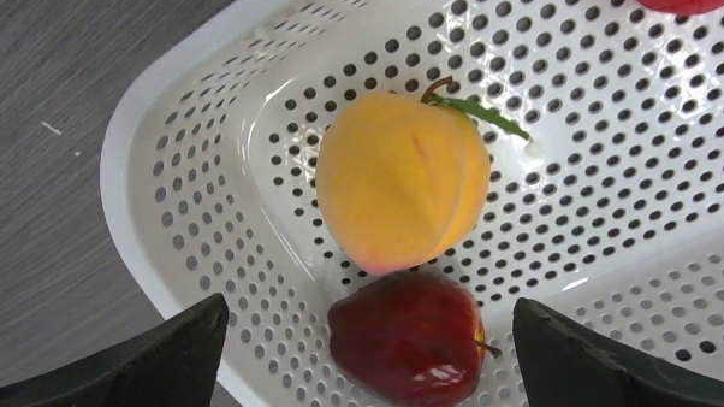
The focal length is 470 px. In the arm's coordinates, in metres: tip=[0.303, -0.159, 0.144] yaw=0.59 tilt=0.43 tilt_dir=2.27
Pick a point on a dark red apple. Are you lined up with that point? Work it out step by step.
Dark red apple: at (407, 334)
Where the gripper would land: (382, 236)
Error right in the picture ≈ 0.012 m
Error up in the picture ≈ -0.058 m
Picture right, in the arm's axes = (cos(yaw), sin(yaw)) = (cos(0.59), sin(0.59)) = (0.831, 0.556)
Picture up, in the arm's axes = (-sin(yaw), cos(yaw)) = (-0.556, 0.831)
Move = error right × picture right + error up × picture up = 0.012 × (0.831, 0.556) + (-0.058) × (-0.556, 0.831) = (0.042, -0.042) m
New position = tip + move = (0.303, -0.159) + (0.042, -0.042) = (0.345, -0.201) m
Distance to move = √(0.042² + (-0.042)²) = 0.059 m
Lined up (within 0.02 m)? 0.059 ≥ 0.02, so no
